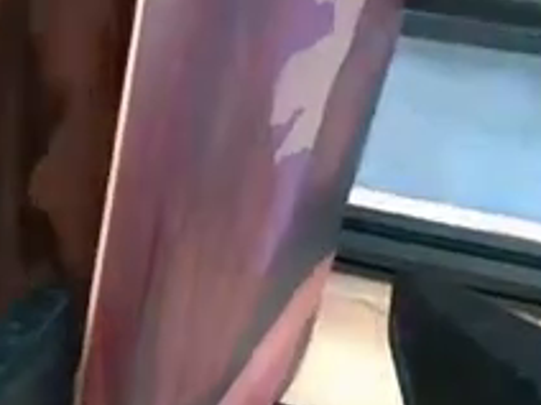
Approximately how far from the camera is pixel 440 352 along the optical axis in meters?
0.094

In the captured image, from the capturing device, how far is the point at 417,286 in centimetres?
10.4

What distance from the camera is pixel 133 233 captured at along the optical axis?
0.113 meters

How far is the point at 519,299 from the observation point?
0.315 metres

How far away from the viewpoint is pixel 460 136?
148.9 centimetres

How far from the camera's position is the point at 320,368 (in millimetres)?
308

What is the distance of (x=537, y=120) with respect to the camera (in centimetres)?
151.1
